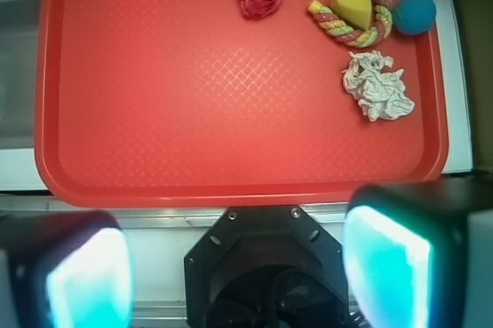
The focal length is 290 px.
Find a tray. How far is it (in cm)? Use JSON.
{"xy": [148, 129], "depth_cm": 29.7}
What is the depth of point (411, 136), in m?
0.30
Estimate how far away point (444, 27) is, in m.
0.31
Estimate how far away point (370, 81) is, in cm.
28.6
